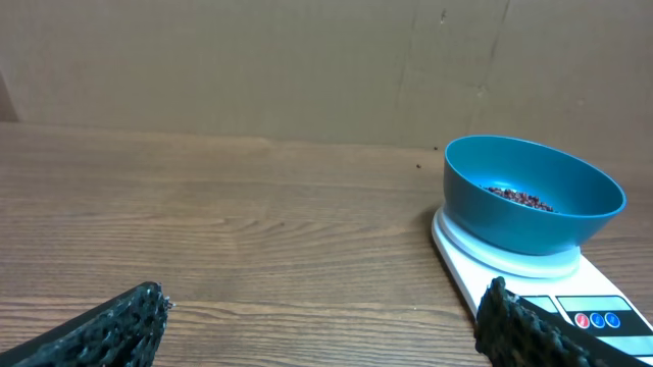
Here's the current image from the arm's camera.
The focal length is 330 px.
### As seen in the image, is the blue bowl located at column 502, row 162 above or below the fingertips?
The blue bowl located at column 502, row 162 appears above the fingertips in the image.

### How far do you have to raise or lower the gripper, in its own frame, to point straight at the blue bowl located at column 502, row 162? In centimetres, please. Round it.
The TCP, moving up or down in the gripper's frame to center on the blue bowl located at column 502, row 162, needs to go 9 cm down.

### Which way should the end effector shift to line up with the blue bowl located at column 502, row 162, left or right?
Right, no doubt.

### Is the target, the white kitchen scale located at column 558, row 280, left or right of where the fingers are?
Should be right.

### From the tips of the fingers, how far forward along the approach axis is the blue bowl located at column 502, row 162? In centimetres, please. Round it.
32 cm along the approach axis.

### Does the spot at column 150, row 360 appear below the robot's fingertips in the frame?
Yes.

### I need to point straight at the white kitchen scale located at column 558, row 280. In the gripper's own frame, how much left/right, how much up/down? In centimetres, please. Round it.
It's 22 cm to the right and 15 cm down.

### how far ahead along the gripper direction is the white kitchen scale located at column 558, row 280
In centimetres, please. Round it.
Estimated 17 cm.

